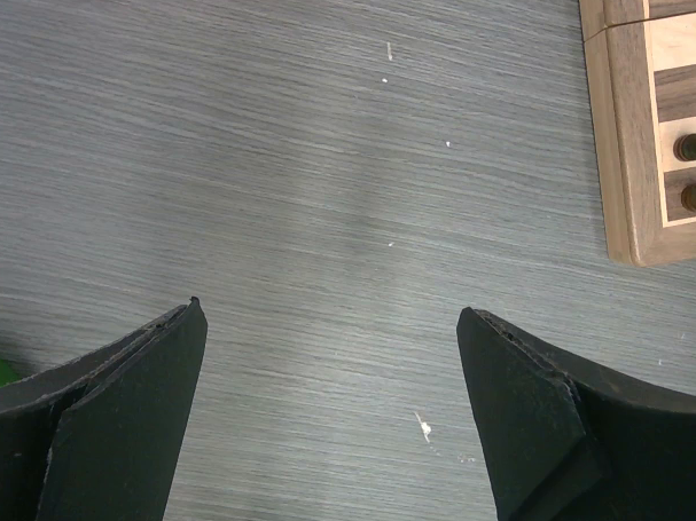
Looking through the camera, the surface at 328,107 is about 27.7 centimeters away.
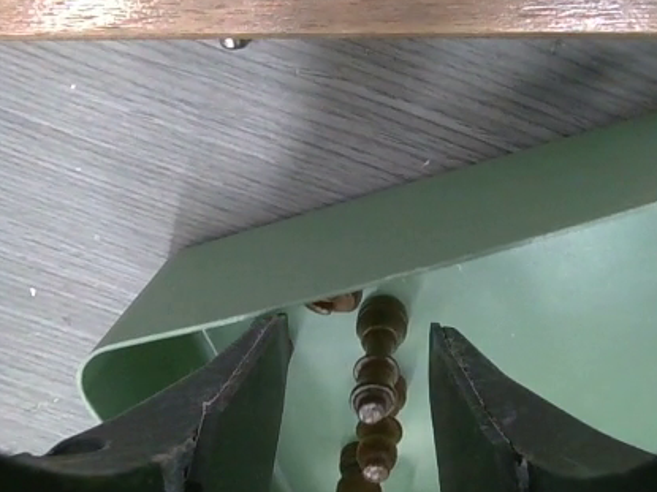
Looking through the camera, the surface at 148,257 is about 21.1 centimeters away.
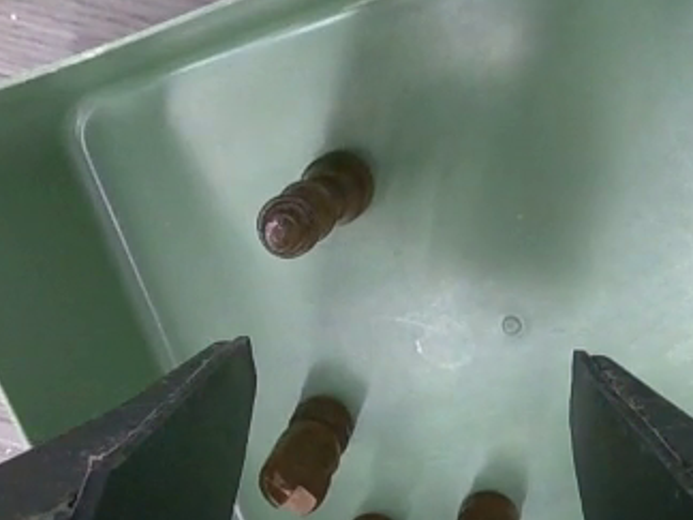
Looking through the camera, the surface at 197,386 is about 12.3 centimeters away.
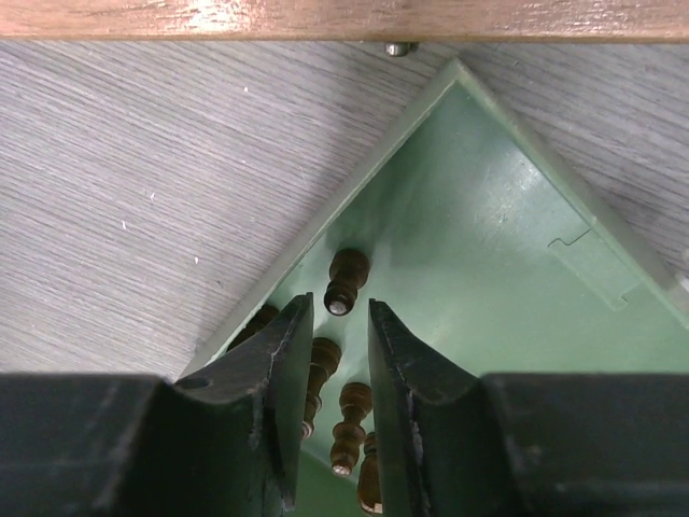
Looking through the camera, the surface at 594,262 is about 15.1 centimeters away.
